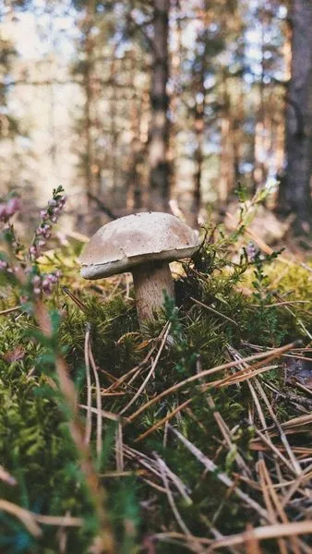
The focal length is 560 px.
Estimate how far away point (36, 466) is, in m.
0.22
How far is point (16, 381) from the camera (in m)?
0.26
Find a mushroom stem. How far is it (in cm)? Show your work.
Pixel: (151, 287)
Opposite edges: (141, 326), (158, 261)
Size in pixels = √((158 − 141)² + (326 − 261)²) = 67 px
Real size ≈ 3.7 cm
Depth = focal length × real size ÷ size in pixels = 560 × 3.7 ÷ 67 = 30.9 cm
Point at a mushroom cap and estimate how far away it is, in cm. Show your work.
Pixel: (137, 244)
Opposite edges: (79, 258), (192, 229)
Size in pixels = √((192 − 79)² + (258 − 229)²) = 117 px
Real size ≈ 6.0 cm
Depth = focal length × real size ÷ size in pixels = 560 × 6.0 ÷ 117 = 28.7 cm
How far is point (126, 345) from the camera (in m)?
0.29
